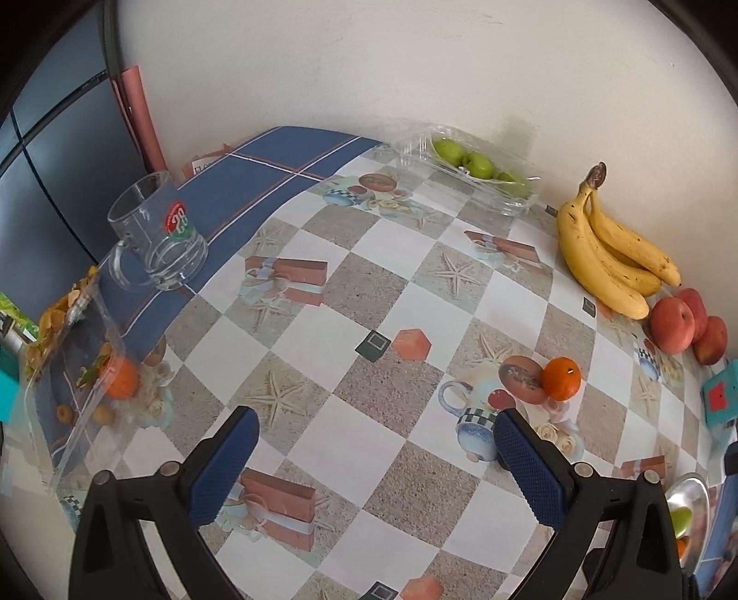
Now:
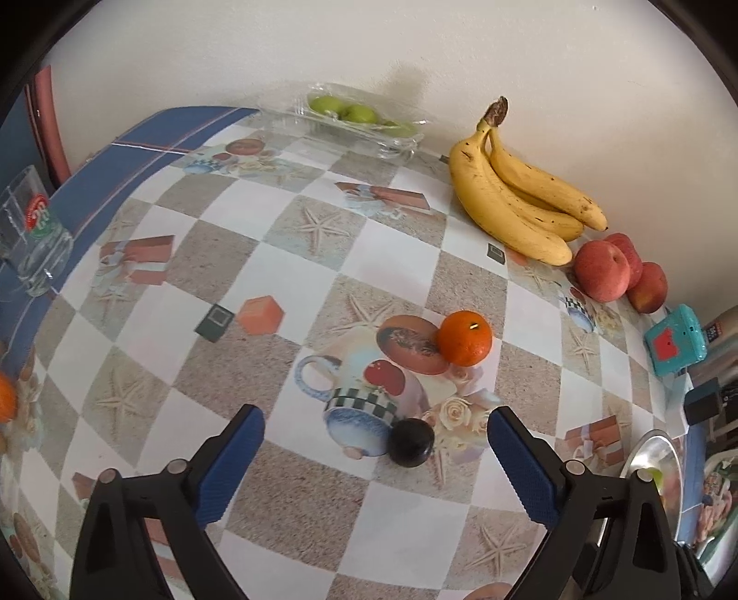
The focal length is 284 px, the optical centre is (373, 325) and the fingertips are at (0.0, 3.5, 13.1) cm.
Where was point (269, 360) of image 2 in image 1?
[419, 381]
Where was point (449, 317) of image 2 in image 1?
[552, 361]
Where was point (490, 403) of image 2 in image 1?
[572, 431]
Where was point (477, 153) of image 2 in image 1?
[580, 215]
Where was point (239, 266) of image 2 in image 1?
[392, 300]
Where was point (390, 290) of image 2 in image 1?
[510, 334]
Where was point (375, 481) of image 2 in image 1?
[484, 480]
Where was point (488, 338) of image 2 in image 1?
[578, 380]
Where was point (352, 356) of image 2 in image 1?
[480, 384]
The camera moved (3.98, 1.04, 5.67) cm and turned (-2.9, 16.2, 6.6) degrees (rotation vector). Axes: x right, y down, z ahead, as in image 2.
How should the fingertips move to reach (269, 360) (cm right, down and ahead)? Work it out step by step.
In image 1: (419, 381)
Lens distortion: too large to triangulate
Depth: about 16.0 cm
Right of the camera: about -6.2 cm
Down from the camera: about 2.1 cm
Offset = (right, down, depth) - fingertips = (-6.2, 2.1, 16.0) - (0.0, 3.5, 13.1) = (-6.2, -1.4, 2.9) cm
Between the fingers? no
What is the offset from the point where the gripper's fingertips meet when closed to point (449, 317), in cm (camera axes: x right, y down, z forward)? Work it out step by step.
In image 1: (552, 361)
Lens distortion: too large to triangulate
Depth: about 17.4 cm
Right of the camera = (x - centre x) * depth / focal length = (449 - 373) * 17.4 / 284 = 4.7 cm
Down from the camera = (y - centre y) * depth / focal length = (317 - 325) * 17.4 / 284 = -0.5 cm
Offset = (right, down, depth) - fingertips = (4.7, -0.5, 17.4) - (0.0, 3.5, 13.1) = (4.7, -4.0, 4.3) cm
Between the fingers? no
